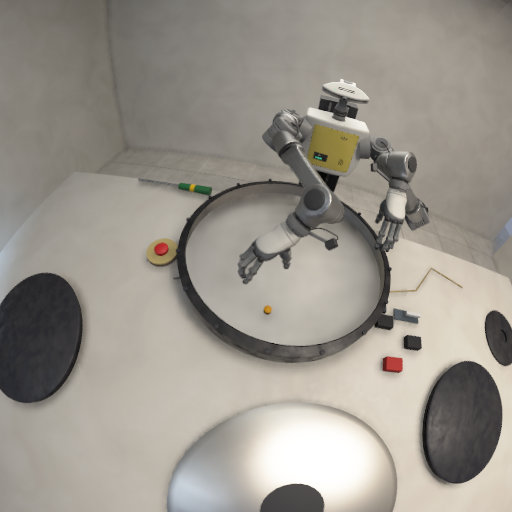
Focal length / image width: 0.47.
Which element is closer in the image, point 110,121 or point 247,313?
point 247,313

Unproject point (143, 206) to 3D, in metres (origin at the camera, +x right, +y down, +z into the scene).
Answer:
(-0.578, -0.254, 1.128)

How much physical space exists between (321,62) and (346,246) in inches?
75.79

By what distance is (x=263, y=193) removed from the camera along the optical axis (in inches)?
47.90

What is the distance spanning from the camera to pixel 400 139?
2.058 meters

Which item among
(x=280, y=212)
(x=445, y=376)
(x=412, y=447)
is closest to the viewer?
(x=412, y=447)

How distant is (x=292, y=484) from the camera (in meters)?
0.459

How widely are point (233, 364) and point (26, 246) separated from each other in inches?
50.10

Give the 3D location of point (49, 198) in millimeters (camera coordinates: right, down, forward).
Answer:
(-1363, -379, 1147)

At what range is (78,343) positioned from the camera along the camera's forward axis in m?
0.659

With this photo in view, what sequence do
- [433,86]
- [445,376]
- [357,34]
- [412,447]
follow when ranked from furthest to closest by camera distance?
[433,86] → [357,34] → [445,376] → [412,447]

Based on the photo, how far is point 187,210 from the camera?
3.699 feet

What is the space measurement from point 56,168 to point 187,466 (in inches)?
113.94

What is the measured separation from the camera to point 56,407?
1.663 ft

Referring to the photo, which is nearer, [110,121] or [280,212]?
[280,212]

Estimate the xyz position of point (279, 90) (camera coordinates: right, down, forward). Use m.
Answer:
(0.239, -1.685, 2.046)

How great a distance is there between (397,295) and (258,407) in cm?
73.0

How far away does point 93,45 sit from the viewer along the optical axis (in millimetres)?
1538

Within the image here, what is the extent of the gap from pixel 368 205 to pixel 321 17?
2078mm

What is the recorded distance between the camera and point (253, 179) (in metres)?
2.600

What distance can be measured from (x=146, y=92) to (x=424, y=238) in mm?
3739

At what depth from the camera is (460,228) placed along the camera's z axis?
2.532 metres

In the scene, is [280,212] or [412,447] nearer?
[412,447]
